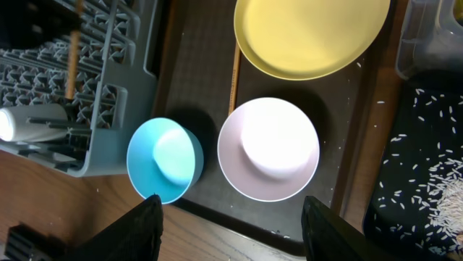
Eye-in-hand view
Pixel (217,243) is 0.00 m above the table.
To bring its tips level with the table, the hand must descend 0.23 m.
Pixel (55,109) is 0.04 m above the table.
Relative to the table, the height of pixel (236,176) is 0.04 m.
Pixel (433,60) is 0.02 m above the table.
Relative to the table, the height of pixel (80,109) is 0.02 m.
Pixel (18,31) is 0.19 m above the table.
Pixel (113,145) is 0.06 m above the table.
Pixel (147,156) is 0.02 m above the table.
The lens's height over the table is 0.31 m.
